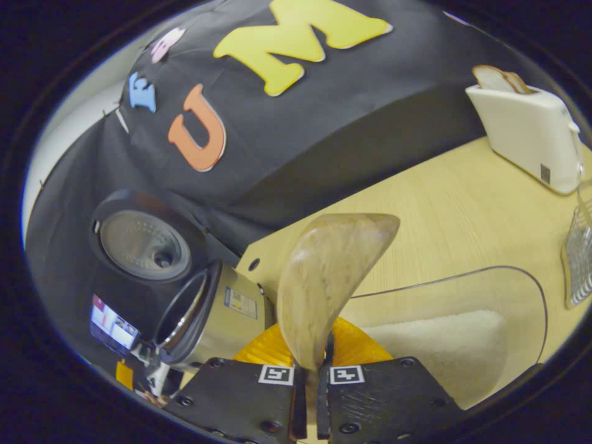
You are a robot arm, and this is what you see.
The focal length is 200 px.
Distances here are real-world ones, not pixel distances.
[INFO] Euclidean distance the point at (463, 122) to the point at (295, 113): 38 cm.
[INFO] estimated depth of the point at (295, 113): 40 cm.
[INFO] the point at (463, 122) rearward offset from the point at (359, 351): 17 cm.
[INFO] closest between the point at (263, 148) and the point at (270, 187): The point at (263, 148).
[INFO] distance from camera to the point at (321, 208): 59 cm.
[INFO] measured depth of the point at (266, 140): 47 cm.
